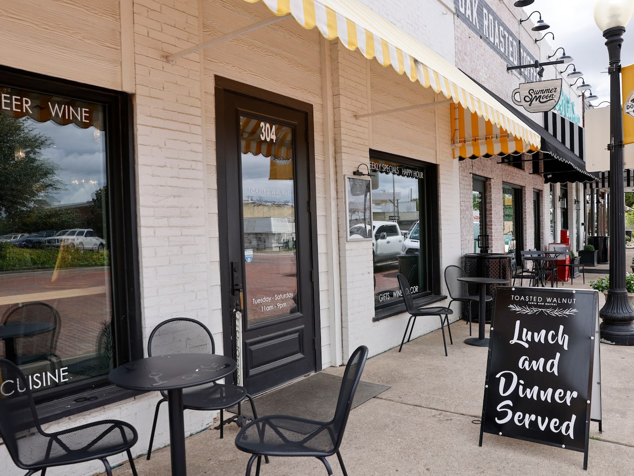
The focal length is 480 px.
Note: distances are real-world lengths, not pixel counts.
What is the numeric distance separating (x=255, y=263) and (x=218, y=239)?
595 millimetres

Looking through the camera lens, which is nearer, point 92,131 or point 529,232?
point 92,131

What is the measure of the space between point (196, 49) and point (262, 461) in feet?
9.52

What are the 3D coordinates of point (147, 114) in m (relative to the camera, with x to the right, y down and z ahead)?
(-1.20, -0.88, 3.43)

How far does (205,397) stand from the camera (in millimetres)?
3147

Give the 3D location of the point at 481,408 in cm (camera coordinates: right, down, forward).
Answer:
(138, 143, 402)

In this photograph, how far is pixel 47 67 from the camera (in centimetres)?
293

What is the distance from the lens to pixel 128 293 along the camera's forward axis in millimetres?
3400

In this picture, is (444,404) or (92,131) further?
(444,404)

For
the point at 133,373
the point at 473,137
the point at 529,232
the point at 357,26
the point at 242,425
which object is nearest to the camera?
the point at 133,373

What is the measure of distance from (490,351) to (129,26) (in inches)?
135

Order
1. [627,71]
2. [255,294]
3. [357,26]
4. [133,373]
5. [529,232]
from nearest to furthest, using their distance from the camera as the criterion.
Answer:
1. [133,373]
2. [357,26]
3. [255,294]
4. [627,71]
5. [529,232]

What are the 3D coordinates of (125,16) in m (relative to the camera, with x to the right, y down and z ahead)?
(-1.31, -1.52, 3.33)

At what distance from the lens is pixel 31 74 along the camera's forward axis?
9.59ft

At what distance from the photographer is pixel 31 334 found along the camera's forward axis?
3039 millimetres

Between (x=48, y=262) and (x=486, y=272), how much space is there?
6.13 metres

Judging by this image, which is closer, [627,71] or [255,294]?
[255,294]

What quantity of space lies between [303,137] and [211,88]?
130cm

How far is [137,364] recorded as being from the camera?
112 inches

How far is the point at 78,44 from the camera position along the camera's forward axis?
308cm

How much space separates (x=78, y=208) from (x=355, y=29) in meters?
2.17

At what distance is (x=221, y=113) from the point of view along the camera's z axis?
417cm

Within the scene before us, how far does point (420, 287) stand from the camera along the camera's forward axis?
7373mm
